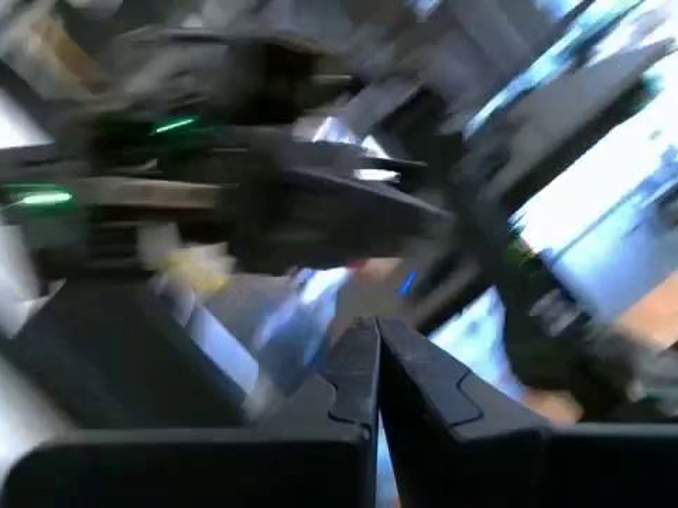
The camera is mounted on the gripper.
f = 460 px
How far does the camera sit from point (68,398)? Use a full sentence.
Point (68,398) sits 2335 millimeters from the camera.
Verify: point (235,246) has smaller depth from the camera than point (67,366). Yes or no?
yes
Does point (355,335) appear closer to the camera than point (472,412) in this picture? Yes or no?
no
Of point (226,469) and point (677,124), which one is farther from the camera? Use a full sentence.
Comparing point (226,469) and point (677,124), the more distant object is point (677,124).
